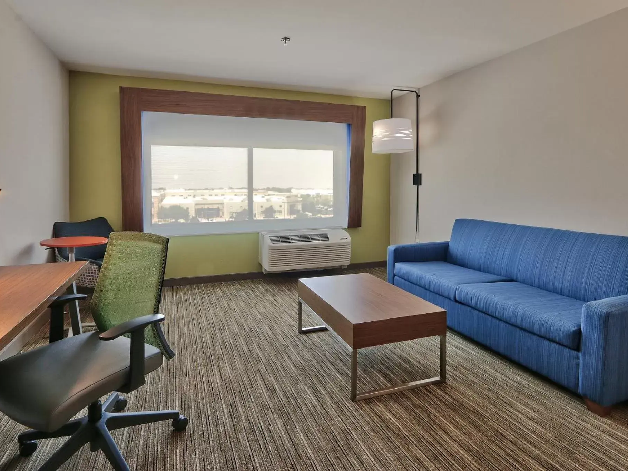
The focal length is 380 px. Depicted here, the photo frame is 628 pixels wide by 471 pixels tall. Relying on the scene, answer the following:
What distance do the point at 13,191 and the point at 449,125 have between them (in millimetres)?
4244

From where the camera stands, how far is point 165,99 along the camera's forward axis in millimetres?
4205

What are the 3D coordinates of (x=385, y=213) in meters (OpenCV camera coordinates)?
(1.04, -0.32, 5.60)

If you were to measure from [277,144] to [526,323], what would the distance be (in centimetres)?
354

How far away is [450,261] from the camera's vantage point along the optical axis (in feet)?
13.1

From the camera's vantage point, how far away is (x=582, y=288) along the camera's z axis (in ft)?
8.81

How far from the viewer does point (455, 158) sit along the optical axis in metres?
4.38

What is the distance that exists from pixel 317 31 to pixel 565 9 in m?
1.78

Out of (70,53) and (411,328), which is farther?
(70,53)

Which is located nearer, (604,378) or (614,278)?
(604,378)

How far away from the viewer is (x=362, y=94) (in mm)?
5156

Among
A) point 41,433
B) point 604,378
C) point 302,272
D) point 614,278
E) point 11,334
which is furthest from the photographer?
point 302,272

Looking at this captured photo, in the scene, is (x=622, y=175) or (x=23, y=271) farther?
(x=622, y=175)

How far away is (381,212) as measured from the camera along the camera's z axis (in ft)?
18.3

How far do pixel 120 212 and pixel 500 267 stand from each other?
3947mm

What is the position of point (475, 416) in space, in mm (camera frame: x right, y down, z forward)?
(831, 936, 2012)

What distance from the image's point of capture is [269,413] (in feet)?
6.56

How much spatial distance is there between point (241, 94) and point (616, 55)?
11.7 ft

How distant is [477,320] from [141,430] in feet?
7.41

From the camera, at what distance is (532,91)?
11.4 ft

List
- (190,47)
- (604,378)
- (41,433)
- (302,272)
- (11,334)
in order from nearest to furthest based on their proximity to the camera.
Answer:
1. (11,334)
2. (41,433)
3. (604,378)
4. (190,47)
5. (302,272)

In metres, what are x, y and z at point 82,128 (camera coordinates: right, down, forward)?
(-2.52, -1.17, 4.06)

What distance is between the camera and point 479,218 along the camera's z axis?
4.11m
